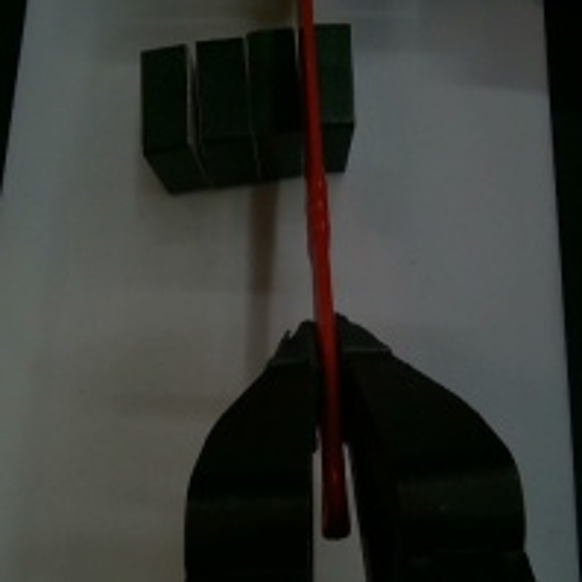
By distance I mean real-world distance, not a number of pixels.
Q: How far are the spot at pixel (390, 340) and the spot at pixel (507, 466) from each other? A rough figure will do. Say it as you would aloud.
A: five inches
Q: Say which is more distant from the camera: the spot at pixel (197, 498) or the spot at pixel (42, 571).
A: the spot at pixel (42, 571)
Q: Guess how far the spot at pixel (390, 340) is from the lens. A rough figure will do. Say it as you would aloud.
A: eight inches
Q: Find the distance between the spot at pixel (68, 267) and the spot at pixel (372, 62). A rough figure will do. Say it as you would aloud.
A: six inches
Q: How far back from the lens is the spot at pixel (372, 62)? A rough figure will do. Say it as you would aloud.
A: nine inches
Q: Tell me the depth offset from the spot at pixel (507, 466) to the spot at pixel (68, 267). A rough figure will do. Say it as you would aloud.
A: six inches
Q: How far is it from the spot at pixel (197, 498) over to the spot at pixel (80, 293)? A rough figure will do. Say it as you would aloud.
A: six inches
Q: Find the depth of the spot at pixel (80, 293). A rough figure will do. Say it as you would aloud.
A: eight inches
